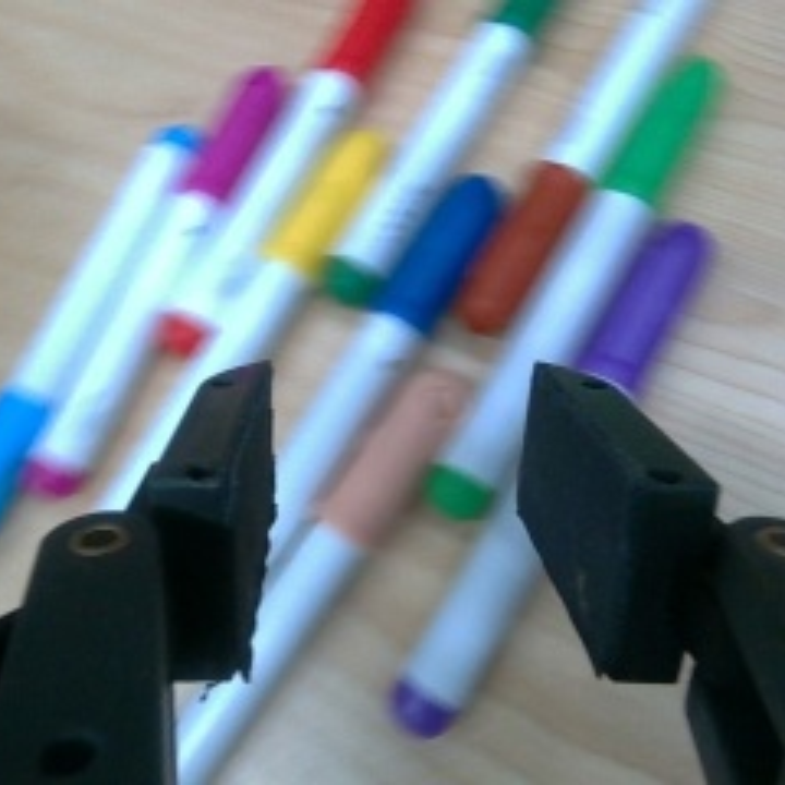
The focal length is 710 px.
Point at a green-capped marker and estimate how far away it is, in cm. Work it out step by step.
Location: (492, 60)
Opposite edges: (412, 128), (458, 159)
Apparent size = √((458 - 412)² + (159 - 128)²) = 55 px
True size ≈ 1.5 cm
Distance from the camera = focal length · true size / apparent size = 710 · 1.5 / 55 = 19.4 cm
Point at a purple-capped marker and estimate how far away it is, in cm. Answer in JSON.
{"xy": [492, 590], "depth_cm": 15.6}
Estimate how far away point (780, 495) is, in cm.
16.4
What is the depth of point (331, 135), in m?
0.200
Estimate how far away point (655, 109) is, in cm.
18.0
